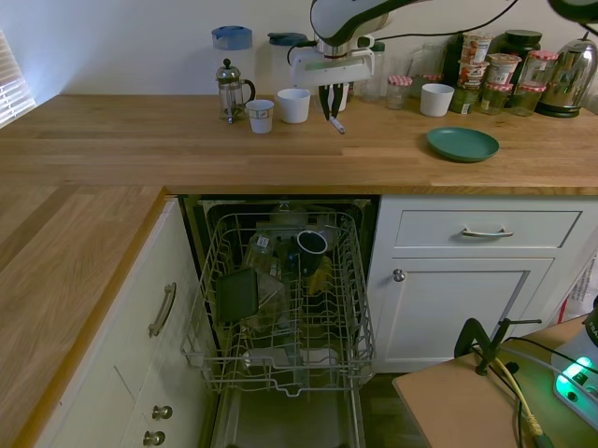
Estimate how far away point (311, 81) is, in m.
0.84
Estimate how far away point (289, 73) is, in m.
0.84
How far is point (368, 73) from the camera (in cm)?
86.3
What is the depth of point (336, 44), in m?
0.66
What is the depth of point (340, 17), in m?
0.62
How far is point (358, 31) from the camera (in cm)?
65.1
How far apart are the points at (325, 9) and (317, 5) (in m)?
0.02
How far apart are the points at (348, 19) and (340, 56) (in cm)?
19.4
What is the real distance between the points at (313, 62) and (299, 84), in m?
0.06
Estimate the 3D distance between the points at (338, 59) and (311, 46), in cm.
6.5
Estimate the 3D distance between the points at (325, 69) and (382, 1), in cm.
27.1
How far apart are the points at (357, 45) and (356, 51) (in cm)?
1.7
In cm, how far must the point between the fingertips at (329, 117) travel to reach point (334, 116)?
1.6
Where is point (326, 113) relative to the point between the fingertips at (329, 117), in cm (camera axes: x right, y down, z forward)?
-0.9, -0.3, -2.3
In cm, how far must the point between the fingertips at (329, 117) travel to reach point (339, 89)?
8.0
